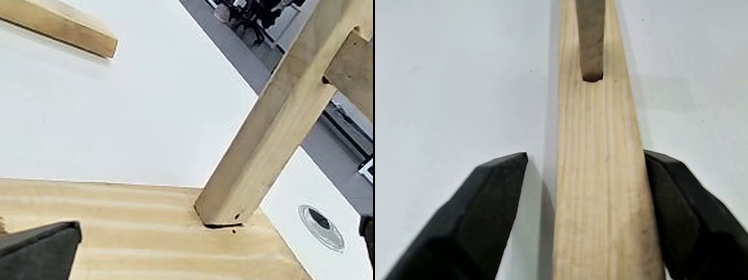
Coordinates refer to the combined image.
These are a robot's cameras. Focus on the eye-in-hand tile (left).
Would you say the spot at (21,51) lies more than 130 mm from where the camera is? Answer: Yes.
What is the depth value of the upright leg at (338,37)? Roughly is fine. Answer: Approximately 18 cm.
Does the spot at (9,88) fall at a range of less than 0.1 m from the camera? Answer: No.
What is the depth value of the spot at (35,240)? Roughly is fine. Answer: Somewhere near 8 cm.
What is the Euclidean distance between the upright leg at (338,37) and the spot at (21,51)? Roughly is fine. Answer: Roughly 21 cm in a straight line.
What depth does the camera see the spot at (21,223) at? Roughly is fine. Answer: Roughly 15 cm from the viewpoint.
